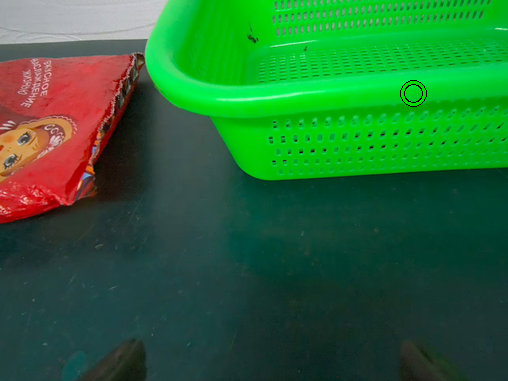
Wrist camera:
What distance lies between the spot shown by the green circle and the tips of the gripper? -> About 5.4 inches
